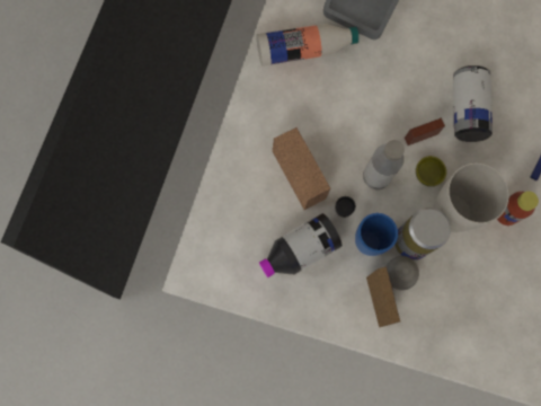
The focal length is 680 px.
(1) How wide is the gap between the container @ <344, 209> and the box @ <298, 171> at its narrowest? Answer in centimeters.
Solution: 1.8 cm
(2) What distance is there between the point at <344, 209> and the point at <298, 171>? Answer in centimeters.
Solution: 11.8 cm
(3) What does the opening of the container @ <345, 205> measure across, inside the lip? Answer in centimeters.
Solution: 3.2 cm
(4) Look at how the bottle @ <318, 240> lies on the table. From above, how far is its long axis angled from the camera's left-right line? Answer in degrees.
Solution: 30°
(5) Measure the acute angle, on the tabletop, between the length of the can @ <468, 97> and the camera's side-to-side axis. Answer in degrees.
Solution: 87°
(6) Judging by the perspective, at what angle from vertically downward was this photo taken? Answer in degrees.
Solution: 13°
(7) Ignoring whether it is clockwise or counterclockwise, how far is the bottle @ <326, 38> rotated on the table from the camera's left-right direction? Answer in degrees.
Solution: 11°
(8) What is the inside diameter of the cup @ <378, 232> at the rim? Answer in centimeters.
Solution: 5.6 cm
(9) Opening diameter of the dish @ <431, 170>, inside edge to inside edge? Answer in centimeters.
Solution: 4.8 cm
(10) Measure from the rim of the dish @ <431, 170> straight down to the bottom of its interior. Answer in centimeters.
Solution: 1.5 cm
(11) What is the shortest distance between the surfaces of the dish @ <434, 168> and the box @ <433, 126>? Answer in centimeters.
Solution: 3.3 cm
